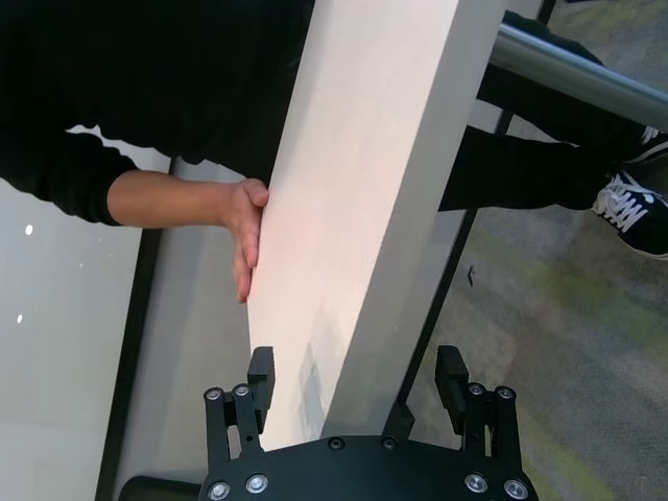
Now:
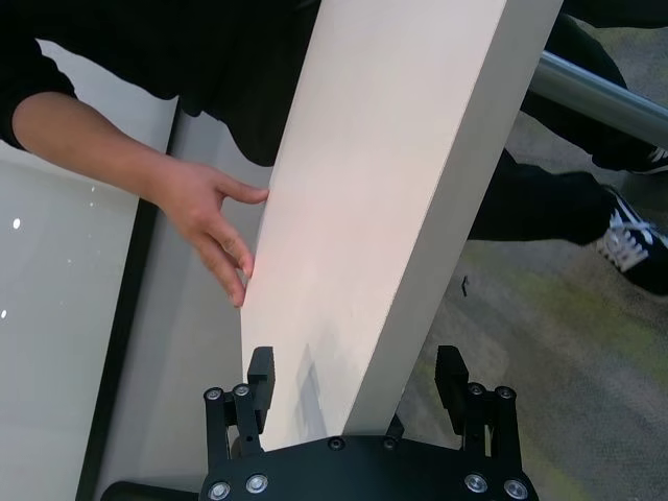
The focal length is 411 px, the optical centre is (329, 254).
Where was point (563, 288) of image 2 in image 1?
[567, 274]
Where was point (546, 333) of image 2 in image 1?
[552, 319]
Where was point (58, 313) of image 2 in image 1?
[73, 314]
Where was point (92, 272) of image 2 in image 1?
[104, 273]
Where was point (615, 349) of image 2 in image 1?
[620, 331]
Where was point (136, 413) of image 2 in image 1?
[151, 410]
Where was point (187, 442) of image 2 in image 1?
[202, 437]
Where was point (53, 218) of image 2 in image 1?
[65, 222]
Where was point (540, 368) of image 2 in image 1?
[546, 354]
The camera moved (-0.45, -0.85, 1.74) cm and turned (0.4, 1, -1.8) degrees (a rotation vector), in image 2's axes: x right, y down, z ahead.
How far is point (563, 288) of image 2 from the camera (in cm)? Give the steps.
Match in image 1: (567, 274)
Lens distortion: small
Corrected for the turn = (567, 274) rotated by (-0.4, -1, 1.8) degrees = (557, 284)
Parallax in x = 557 - 563 = -6 px, too small to triangulate
Depth by eye: about 100.5 cm
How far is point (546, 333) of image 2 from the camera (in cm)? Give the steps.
Match in image 1: (552, 319)
Lens distortion: small
Corrected for the turn = (552, 319) rotated by (-0.4, -1, 1.8) degrees = (541, 328)
Parallax in x = 541 - 546 = -5 px, too small to triangulate
Depth by eye: about 101.6 cm
